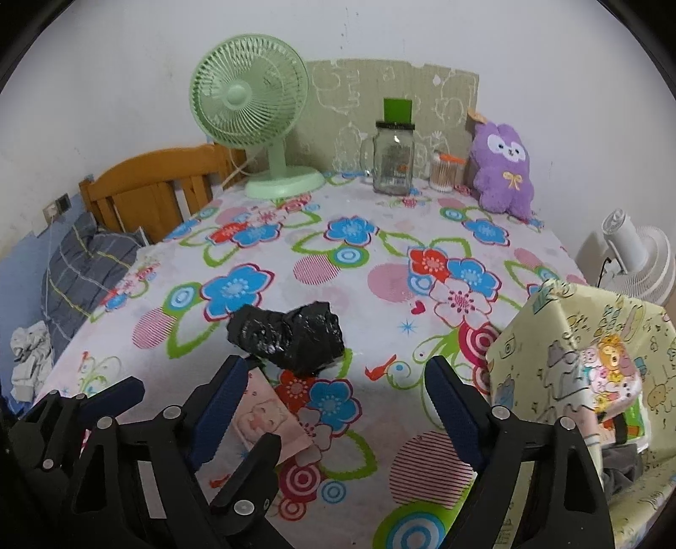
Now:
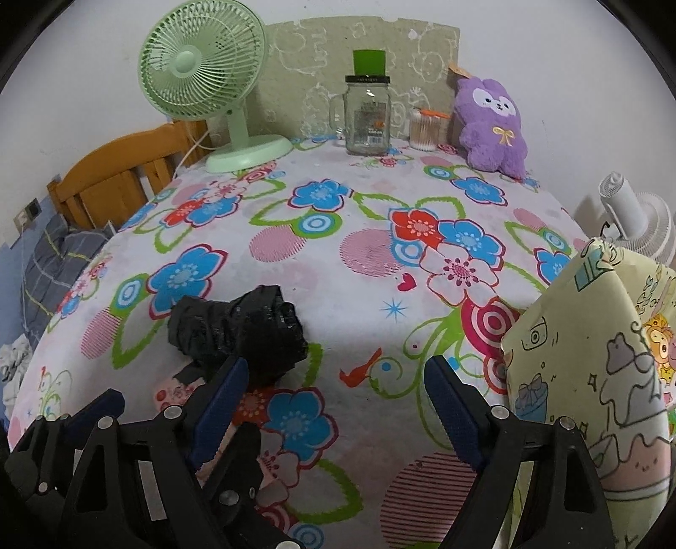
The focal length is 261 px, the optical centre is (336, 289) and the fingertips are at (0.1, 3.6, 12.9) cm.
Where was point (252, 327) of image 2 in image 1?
[308, 330]
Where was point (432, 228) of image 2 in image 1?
[442, 265]
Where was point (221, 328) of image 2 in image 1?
[279, 331]
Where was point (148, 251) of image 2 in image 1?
[198, 263]
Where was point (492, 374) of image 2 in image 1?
[479, 379]
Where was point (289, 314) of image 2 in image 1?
[335, 322]
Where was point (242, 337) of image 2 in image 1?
[300, 337]
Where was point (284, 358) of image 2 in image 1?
[329, 353]
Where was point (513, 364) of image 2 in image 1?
[493, 370]
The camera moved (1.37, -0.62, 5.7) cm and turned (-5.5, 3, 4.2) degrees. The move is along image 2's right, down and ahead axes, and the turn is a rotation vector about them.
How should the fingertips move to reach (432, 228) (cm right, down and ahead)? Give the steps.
Match in image 1: (442, 265)
Lens distortion: small
Corrected for the turn = (442, 265) rotated by (5.5, -3, -4.2) degrees = (425, 233)
Parallax in x = 425 - 432 = -7 px, too small to triangulate
Depth by eye ≈ 24.0 cm
Right of the camera ≈ 9.5 cm
Down from the camera ≈ -6.0 cm
From the fingertips = (right, down, depth) - fingertips = (9.5, -6.0, 24.0) - (0.1, 3.6, 12.9) = (9.4, -9.6, 11.1) cm
Between the fingers? no
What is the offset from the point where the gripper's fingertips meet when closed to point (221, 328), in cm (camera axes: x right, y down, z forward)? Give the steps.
Match in image 1: (279, 331)
Lens distortion: too large to triangulate
Depth by eye ≈ 13.7 cm
Right of the camera ≈ -6.5 cm
Down from the camera ≈ 2.2 cm
From the fingertips = (right, down, depth) - fingertips = (-6.5, 2.2, 13.7) - (0.1, 3.6, 12.9) = (-6.6, -1.4, 0.8) cm
Between the fingers? no
